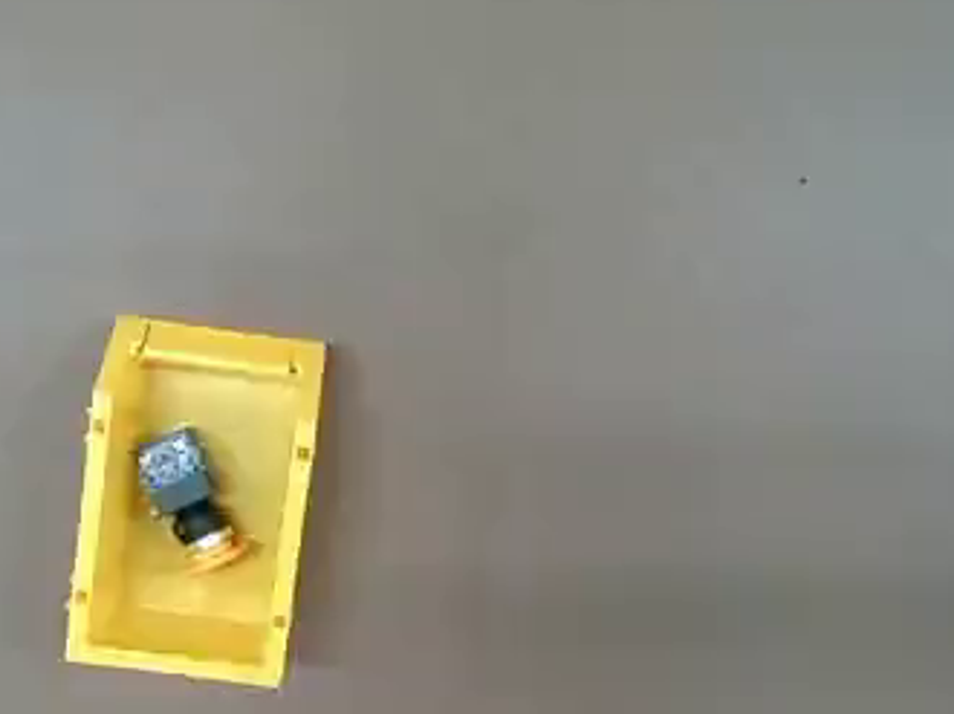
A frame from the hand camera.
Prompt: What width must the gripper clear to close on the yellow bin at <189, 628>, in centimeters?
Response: roughly 11.6 cm

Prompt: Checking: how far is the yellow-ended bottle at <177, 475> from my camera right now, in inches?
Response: Somewhere near 24.1 in.

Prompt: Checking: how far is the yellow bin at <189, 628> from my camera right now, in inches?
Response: Looks like 24.9 in.

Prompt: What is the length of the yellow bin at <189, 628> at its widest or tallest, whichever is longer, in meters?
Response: It's about 0.184 m long.

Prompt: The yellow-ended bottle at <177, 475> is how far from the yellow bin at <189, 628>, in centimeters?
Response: They're about 8.9 cm apart.

